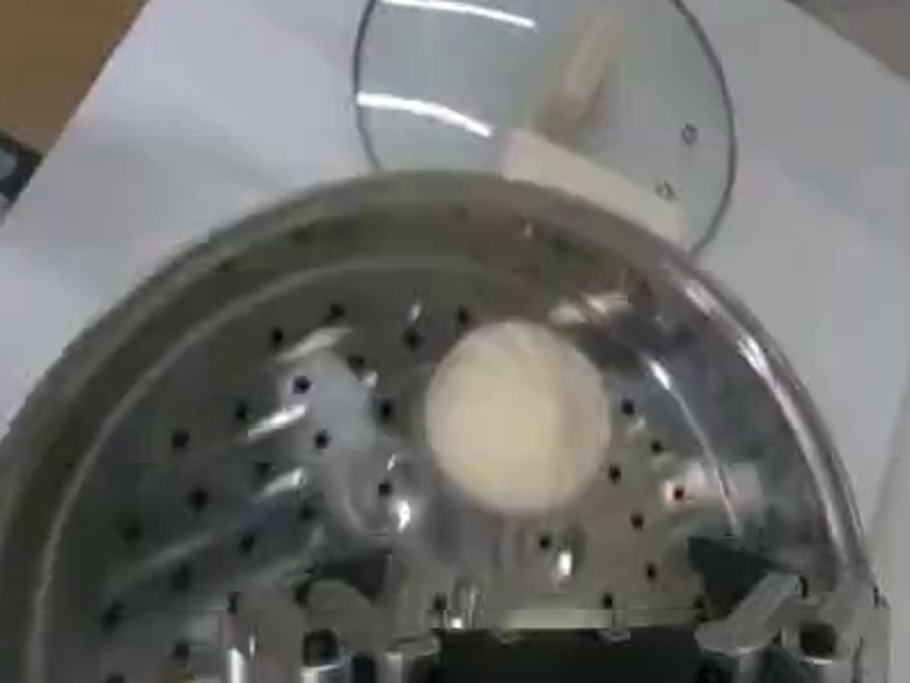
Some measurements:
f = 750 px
<question>How wide does the hand have to open to take the bun @ (514,413)? No need to be exact.</question>
<answer>About 3 in</answer>
